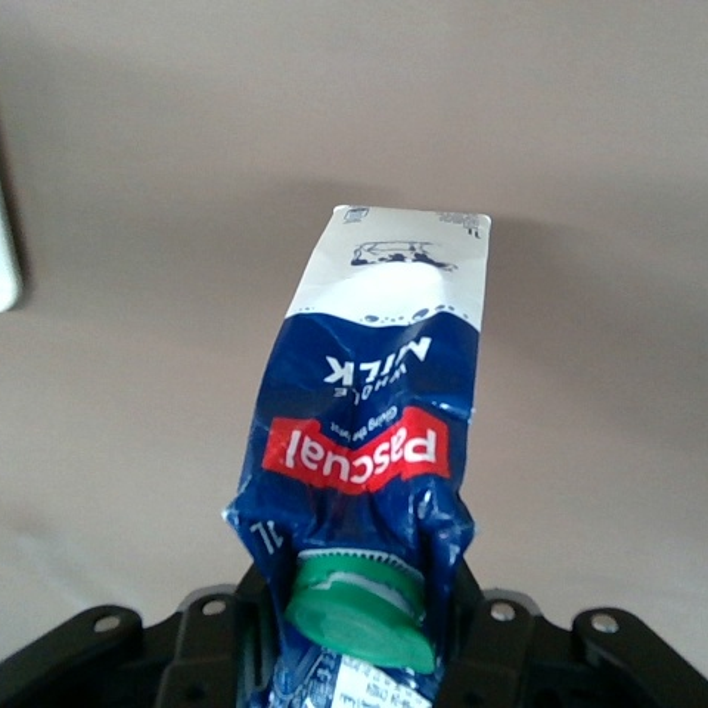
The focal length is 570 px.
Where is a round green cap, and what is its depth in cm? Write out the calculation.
Location: (354, 605)
Endpoints: (294, 587), (420, 626)
Span in pixels = √((420 - 294)² + (626 - 587)²) = 132 px
Actual span ≈ 2.9 cm
Depth = focal length × actual span / span in pixels = 570 × 2.9 / 132 = 12.5 cm
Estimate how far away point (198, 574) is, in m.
0.589
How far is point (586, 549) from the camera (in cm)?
49.3
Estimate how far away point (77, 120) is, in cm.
37.1
